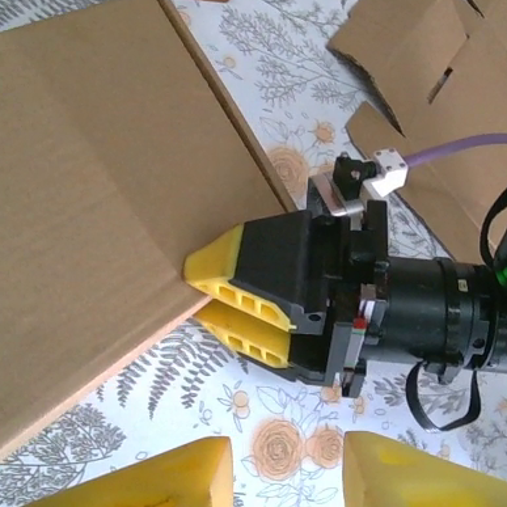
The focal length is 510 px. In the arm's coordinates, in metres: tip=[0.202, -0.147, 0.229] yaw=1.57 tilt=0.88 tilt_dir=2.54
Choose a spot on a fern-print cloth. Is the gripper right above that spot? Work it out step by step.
Fern-print cloth: at (189, 389)
Going straight down, the gripper lands at: (61, 419)
Offset right in the picture ~ 0.072 m
Offset up in the picture ~ 0.015 m
Picture right, in the arm's axes = (cos(yaw), sin(yaw)) = (cos(1.57), sin(1.57)) = (0.001, 1.000)
Picture up, in the arm's axes = (-sin(yaw), cos(yaw)) = (-1.000, 0.001)
Move = offset right * picture right + offset up * picture up = 0.072 * (0.001, 1.000) + 0.015 * (-1.000, 0.001) = (-0.015, 0.072) m
Target = tip + move = (0.202, -0.147) + (-0.015, 0.072) = (0.187, -0.075) m
Distance to move = sqrt((-0.015)**2 + 0.072**2) = 0.074 m
Lined up (within 0.02 m)? 0.074 >= 0.02, so no
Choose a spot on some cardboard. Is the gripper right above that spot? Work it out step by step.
Cardboard: at (46, 165)
Going straight down, the gripper lands at: (61, 419)
Offset right in the picture ~ -0.026 m
Offset up in the picture ~ 0.118 m
Picture right, in the arm's axes = (cos(yaw), sin(yaw)) = (cos(1.57), sin(1.57)) = (0.001, 1.000)
Picture up, in the arm's axes = (-sin(yaw), cos(yaw)) = (-1.000, 0.001)
Move = offset right * picture right + offset up * picture up = -0.026 * (0.001, 1.000) + 0.118 * (-1.000, 0.001) = (-0.118, -0.026) m
Target = tip + move = (0.202, -0.147) + (-0.118, -0.026) = (0.084, -0.173) m
Distance to move = sqrt((-0.118)**2 + (-0.026)**2) = 0.121 m
Lined up (within 0.02 m)? 0.121 >= 0.02, so no
